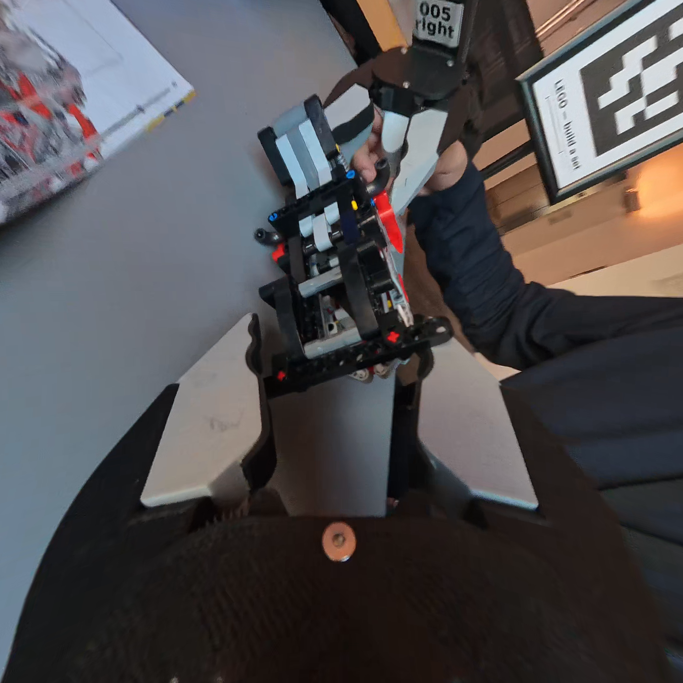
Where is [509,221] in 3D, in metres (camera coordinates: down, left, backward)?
(-2.017, -2.826, -4.828)

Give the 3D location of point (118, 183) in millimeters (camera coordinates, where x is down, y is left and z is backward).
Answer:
(-71, 101, -129)

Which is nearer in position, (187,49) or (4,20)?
(4,20)

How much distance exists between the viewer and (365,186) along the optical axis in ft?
0.516

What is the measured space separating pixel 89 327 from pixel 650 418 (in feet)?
1.166

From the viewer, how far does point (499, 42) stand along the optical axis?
1.032 metres

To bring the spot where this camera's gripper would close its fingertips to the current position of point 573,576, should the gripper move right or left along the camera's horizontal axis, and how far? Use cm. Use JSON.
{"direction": "right", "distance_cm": 4.0}

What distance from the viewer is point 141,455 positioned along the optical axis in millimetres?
68

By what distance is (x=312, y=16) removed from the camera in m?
0.344

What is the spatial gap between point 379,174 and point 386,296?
0.078 metres

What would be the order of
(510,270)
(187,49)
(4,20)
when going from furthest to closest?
(510,270), (187,49), (4,20)

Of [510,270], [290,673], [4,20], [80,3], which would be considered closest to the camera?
[290,673]

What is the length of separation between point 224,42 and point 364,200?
180 mm

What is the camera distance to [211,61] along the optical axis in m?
0.194

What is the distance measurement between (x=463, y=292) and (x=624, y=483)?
0.255 meters

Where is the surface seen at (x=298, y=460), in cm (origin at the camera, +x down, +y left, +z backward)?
(6.7, 2.4, -16.2)

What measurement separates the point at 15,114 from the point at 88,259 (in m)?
0.056

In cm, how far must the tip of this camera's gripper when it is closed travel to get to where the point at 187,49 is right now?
19.6

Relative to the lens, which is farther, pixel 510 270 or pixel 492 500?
pixel 510 270

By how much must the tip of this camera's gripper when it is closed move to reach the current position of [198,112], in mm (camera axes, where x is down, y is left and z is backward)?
(-124, 86, -22)

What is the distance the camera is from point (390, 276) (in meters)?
0.128

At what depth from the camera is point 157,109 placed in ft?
0.504

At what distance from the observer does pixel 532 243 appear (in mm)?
4452

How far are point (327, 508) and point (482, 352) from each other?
0.374 metres

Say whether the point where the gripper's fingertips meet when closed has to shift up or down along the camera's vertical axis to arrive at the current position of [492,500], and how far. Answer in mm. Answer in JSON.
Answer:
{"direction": "down", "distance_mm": 48}

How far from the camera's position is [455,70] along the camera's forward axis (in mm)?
222

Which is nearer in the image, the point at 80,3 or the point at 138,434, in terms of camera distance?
the point at 138,434
